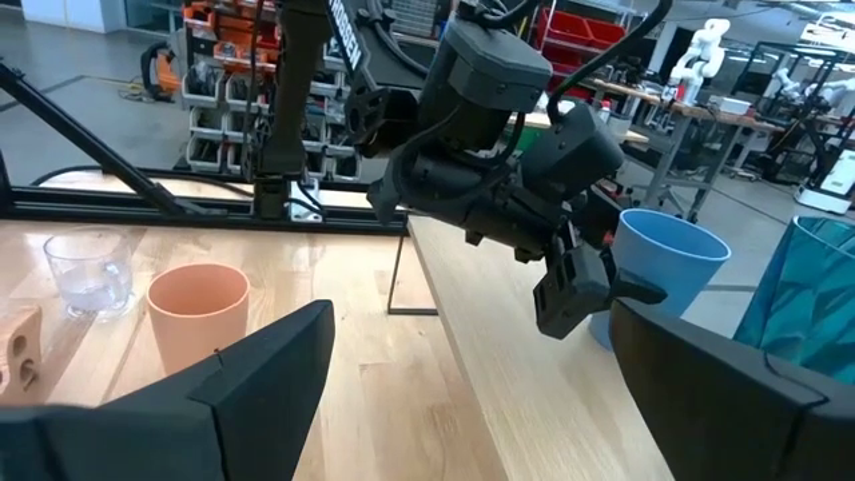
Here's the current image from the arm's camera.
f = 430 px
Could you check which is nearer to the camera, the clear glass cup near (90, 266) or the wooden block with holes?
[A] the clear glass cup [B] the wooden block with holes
B
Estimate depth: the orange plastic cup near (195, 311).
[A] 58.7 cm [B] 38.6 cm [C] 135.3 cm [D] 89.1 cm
B
